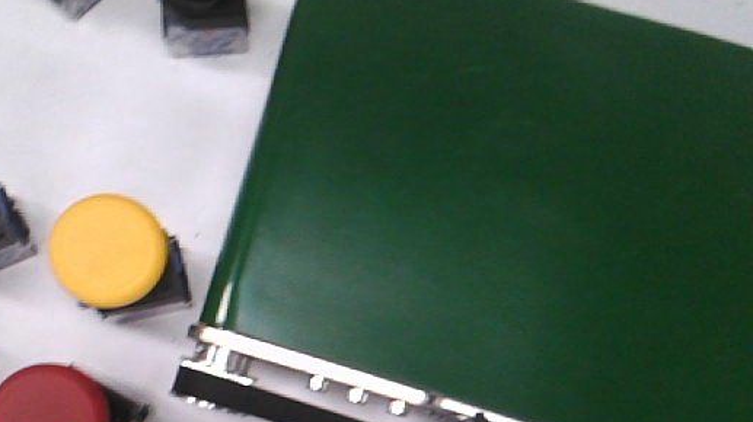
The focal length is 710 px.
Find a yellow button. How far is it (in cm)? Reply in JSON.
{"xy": [109, 251], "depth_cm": 23.3}
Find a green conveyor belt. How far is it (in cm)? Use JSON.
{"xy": [495, 207], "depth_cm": 24.1}
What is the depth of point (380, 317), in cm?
23.6
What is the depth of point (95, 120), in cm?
31.9
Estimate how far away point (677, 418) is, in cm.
23.3
